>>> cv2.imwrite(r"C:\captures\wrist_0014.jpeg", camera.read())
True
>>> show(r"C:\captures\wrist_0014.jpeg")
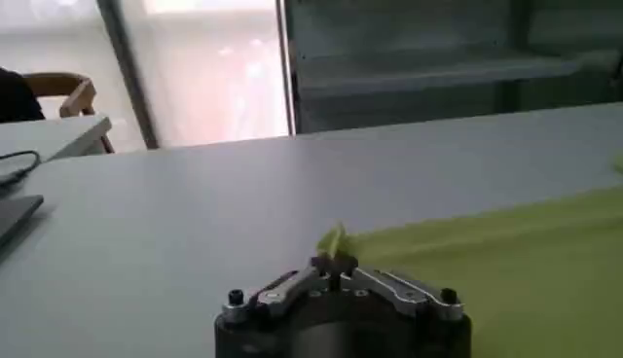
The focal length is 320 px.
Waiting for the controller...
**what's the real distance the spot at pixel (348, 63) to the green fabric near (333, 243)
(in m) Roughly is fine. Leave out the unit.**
1.02

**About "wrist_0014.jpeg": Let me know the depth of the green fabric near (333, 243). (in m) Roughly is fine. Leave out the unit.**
0.24

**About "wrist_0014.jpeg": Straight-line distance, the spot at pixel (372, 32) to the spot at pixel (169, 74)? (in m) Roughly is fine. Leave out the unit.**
0.91

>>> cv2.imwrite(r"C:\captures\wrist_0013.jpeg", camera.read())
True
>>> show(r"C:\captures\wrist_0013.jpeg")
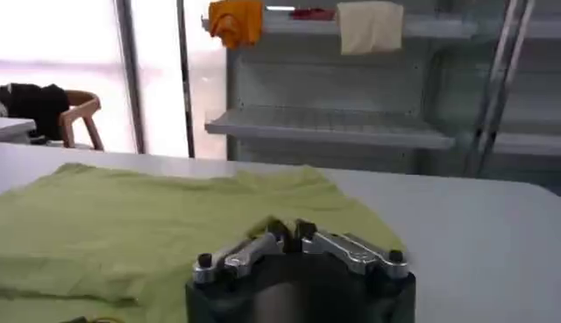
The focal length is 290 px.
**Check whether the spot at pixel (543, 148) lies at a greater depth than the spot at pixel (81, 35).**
No

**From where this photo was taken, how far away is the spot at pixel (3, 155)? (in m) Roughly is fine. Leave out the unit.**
0.55

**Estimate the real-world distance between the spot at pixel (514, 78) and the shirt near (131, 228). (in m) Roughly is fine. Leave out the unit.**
1.48

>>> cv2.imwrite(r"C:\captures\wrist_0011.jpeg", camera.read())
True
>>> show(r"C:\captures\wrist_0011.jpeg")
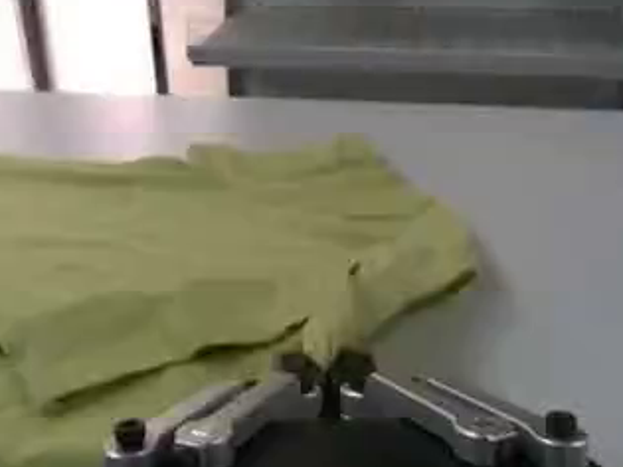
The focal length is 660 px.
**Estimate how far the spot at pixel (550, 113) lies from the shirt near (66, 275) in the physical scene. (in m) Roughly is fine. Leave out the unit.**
0.47

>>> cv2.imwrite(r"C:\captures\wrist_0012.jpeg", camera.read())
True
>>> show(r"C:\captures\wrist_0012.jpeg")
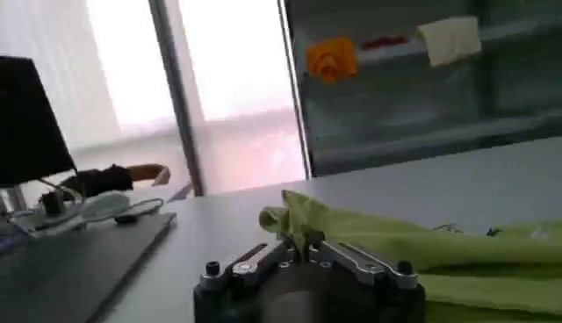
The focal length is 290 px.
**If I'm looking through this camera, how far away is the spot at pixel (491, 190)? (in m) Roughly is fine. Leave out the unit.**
0.40

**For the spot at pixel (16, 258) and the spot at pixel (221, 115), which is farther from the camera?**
spot at pixel (221, 115)

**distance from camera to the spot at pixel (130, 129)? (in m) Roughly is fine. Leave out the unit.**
1.80

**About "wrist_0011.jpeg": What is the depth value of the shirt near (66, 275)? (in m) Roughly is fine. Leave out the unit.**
0.36

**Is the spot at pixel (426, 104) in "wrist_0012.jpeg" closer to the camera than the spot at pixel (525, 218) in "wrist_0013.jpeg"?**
No

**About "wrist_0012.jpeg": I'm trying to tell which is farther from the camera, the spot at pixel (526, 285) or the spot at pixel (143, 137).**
spot at pixel (143, 137)

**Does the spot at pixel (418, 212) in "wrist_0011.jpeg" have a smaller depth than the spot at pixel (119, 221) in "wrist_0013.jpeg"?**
No

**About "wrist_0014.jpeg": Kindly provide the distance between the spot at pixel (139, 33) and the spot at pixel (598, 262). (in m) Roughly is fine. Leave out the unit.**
1.63

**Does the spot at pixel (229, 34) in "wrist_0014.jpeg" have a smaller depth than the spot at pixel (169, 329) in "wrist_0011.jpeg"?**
No

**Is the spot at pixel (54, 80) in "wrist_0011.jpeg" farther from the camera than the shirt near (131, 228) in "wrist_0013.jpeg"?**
Yes

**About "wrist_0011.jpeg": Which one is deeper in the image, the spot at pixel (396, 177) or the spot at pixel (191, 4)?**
spot at pixel (191, 4)

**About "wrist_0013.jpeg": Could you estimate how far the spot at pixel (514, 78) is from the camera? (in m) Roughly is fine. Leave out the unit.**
1.19

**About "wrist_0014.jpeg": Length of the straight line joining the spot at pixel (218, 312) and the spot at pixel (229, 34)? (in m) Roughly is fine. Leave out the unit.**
1.42

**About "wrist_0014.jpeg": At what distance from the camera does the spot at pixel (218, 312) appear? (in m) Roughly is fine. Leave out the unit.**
0.20

